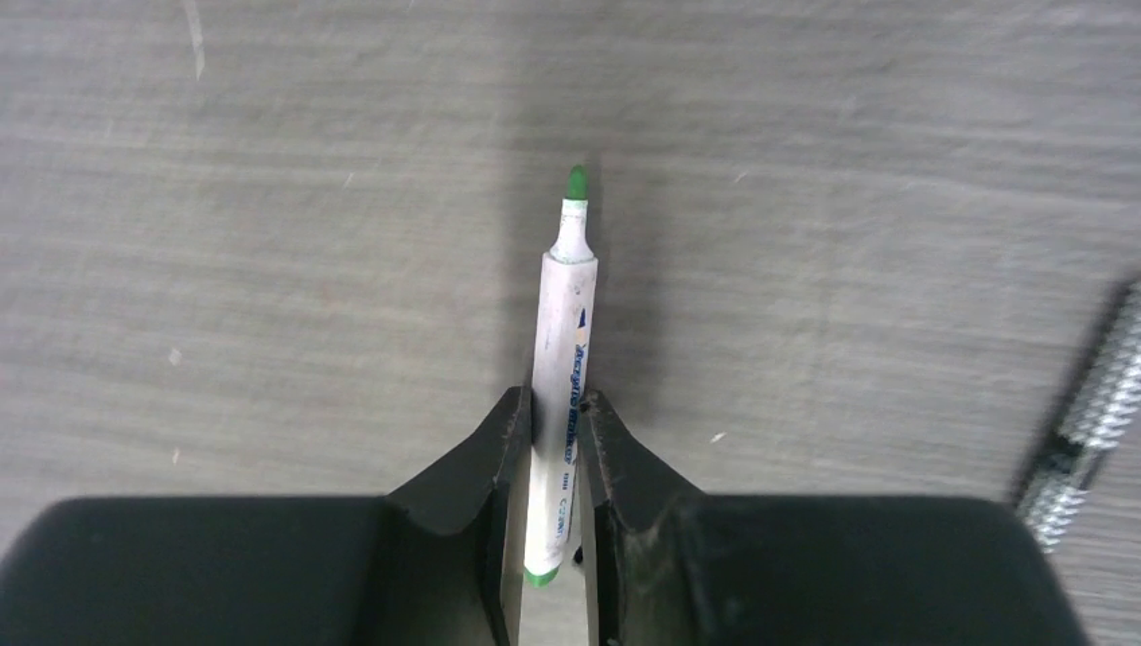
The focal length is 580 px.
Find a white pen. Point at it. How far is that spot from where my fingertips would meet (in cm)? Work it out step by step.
Where the fingertips would meet: at (551, 401), depth: about 14.9 cm
White pen: at (568, 279), depth: about 12.8 cm
Forward = object depth - fingertip depth = 12.8 - 14.9 = -2.1 cm
Right of the fingertips: about 0.4 cm
Down from the fingertips: about -2.9 cm
Distance = sqrt(forward^2 + right^2 + down^2) = sqrt((-2.1)^2 + 0.4^2 + (-2.9)^2) = 3.6 cm
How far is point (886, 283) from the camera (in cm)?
12.9
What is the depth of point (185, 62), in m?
0.136
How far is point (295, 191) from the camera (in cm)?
14.3
